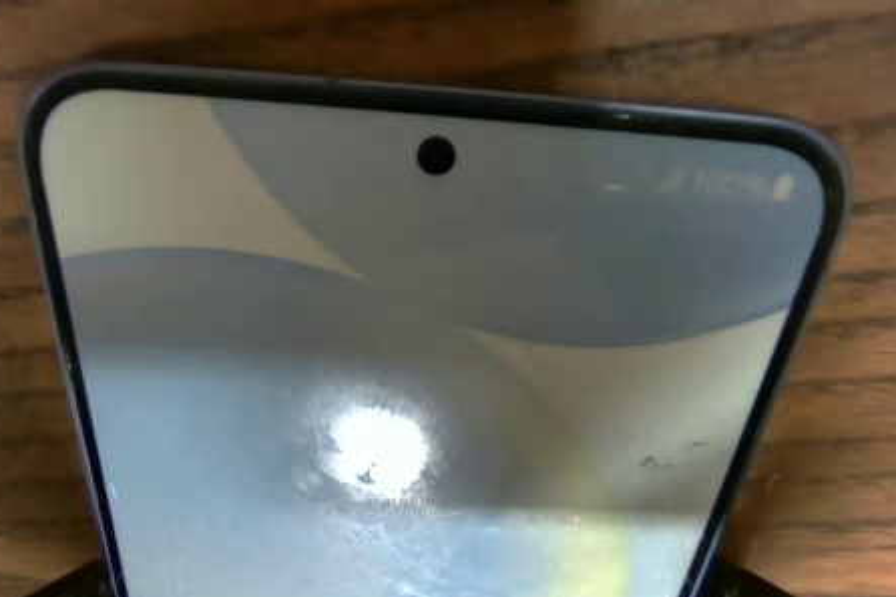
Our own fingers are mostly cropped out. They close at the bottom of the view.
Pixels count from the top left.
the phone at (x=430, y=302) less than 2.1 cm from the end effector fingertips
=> No
